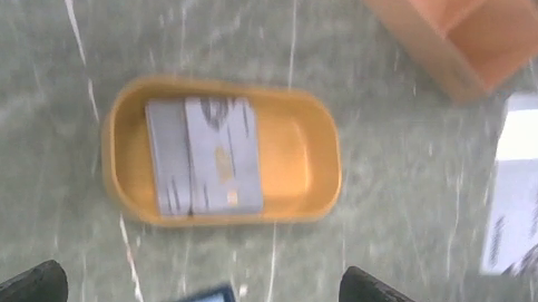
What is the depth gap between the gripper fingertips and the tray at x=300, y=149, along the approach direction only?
Estimated 9.1 in.
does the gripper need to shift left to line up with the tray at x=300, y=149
no
